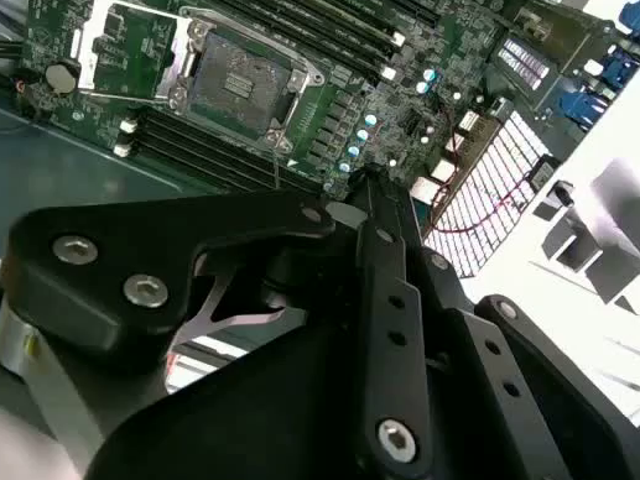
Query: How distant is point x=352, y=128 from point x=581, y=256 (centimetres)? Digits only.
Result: 20.4
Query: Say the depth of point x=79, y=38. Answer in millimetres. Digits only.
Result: 282
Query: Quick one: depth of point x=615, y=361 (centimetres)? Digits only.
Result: 47.9
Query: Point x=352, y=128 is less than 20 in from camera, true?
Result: Yep
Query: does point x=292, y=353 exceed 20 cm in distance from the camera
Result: Nope
